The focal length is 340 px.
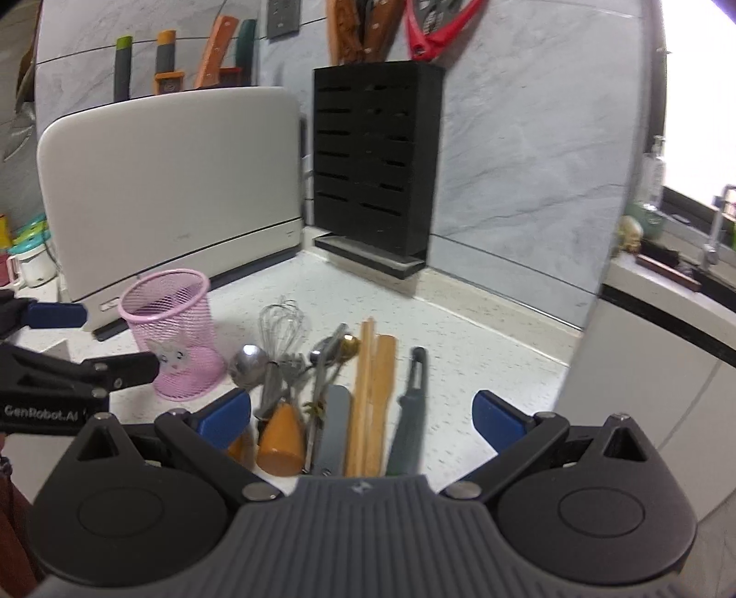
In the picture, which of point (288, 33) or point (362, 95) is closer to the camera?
point (362, 95)

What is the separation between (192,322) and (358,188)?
248mm

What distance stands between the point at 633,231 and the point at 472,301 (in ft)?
2.472

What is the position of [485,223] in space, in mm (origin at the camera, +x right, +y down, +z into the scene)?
(139, -96, 363)

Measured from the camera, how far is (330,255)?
53.6 cm

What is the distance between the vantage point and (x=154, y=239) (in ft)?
1.188

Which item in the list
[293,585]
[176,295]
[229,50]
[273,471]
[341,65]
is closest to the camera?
[293,585]

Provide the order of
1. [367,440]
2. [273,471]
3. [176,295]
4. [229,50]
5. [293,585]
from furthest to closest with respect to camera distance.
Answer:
[229,50], [176,295], [367,440], [273,471], [293,585]

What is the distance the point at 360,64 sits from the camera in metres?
0.317

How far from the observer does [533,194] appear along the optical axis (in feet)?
1.021

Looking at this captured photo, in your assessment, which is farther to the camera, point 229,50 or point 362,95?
point 229,50

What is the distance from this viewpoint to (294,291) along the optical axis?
18.16 inches

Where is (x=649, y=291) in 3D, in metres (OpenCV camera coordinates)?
(0.656, -0.041, 0.582)

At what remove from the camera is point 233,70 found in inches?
14.17

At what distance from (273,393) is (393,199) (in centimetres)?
24.1

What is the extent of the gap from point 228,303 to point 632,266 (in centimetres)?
85.0

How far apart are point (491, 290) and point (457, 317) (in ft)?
0.183

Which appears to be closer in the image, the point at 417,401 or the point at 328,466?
the point at 328,466

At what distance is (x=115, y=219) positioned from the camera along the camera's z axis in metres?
0.310

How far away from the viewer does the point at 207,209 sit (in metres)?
0.405

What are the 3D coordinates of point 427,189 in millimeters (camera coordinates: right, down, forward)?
(74, -136, 371)

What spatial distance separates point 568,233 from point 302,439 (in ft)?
1.030

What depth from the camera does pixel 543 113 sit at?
265 millimetres
